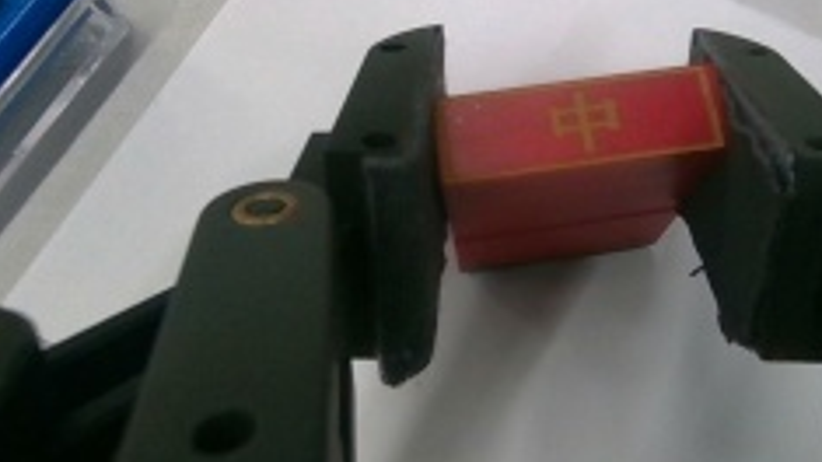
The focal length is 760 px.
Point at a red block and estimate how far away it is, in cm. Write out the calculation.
Position in the image: (571, 159)
Endpoints: (446, 185), (723, 149)
Size in pixels = sqrt((723 - 446)^2 + (185 - 149)^2) = 279 px
Real size ≈ 3.0 cm
Depth = focal length * real size / size in pixels = 760 * 3.0 / 279 = 8.2 cm
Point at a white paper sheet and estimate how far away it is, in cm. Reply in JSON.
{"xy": [599, 453], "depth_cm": 11.4}
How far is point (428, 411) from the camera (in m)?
0.115
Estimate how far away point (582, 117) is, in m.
0.079
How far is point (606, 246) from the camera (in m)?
0.119
